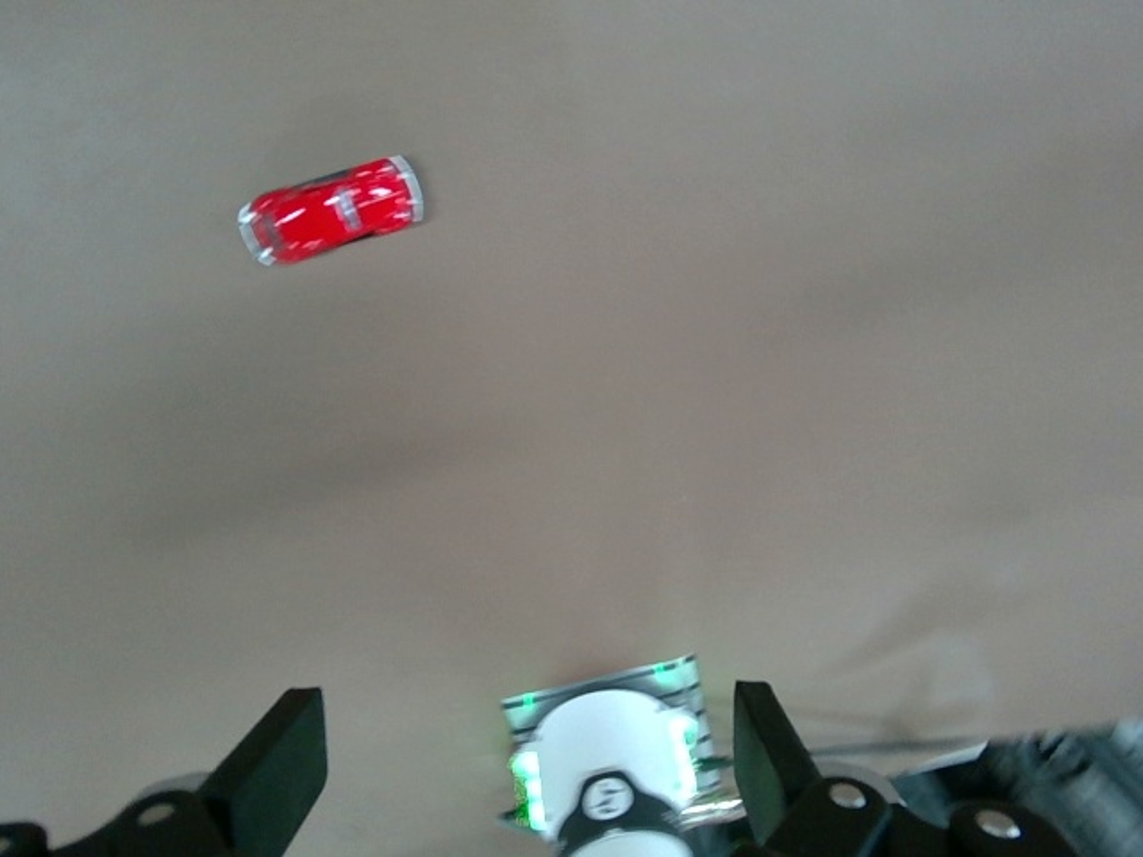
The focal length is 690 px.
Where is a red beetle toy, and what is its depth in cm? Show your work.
Position in the image: (292, 224)
Opposite edges: (244, 239), (418, 184)
Size in the image = √((418 − 244)² + (239 − 184)²) = 182 px
Physical size ≈ 12.7 cm
Distance from the camera = focal length × physical size / size in the image = 690 × 12.7 / 182 = 48.1 cm
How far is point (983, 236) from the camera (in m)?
0.528
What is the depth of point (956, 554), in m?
0.661
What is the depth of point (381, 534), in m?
0.582
